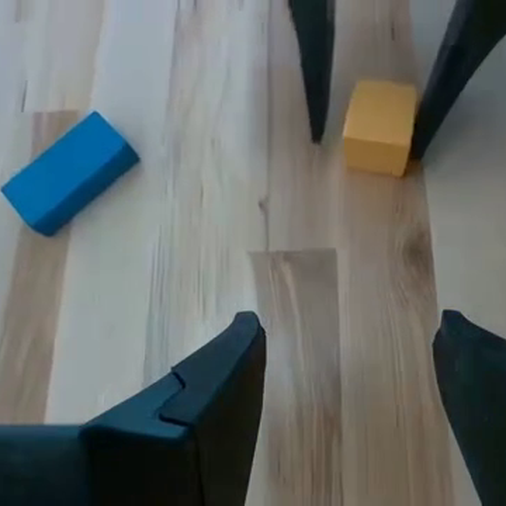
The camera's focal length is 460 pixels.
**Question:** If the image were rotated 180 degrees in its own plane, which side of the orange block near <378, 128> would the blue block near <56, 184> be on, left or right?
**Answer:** right

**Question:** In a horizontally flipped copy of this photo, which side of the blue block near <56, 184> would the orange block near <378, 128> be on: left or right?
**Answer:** left

